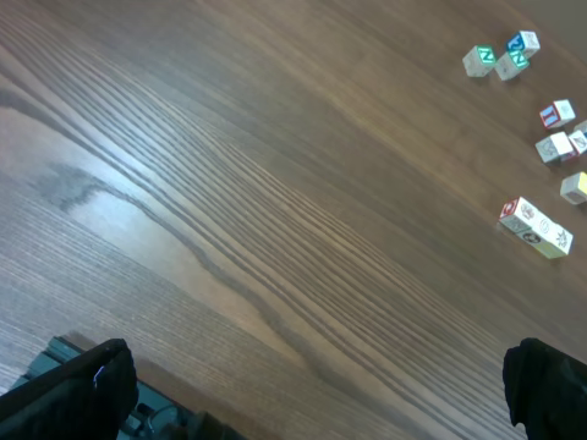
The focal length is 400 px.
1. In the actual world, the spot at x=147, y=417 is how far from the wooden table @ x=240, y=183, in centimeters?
23 cm
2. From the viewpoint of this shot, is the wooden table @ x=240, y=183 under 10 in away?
No
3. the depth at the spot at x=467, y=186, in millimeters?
494 mm
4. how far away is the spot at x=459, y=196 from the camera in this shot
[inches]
19 in
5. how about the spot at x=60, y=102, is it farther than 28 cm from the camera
Yes
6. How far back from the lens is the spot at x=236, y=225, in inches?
16 in
